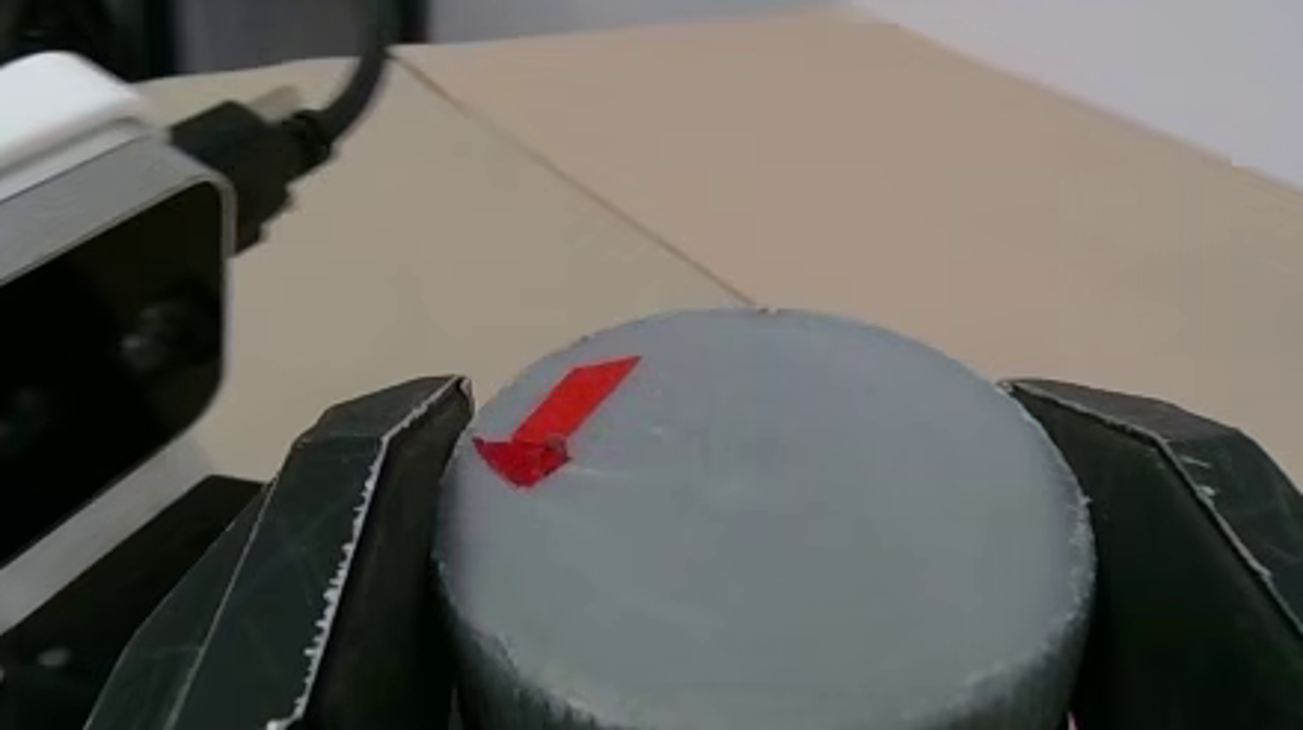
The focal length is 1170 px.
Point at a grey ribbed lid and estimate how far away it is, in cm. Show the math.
Pixel: (767, 559)
Endpoints: (440, 580), (1090, 580)
Span in pixels = 1090 - 440 = 650 px
Real span: about 4.2 cm
Distance = focal length * real span / span in pixels = 1170 * 4.2 / 650 = 7.6 cm
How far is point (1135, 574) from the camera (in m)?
0.077
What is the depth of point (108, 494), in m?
0.149
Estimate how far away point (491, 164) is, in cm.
57.7
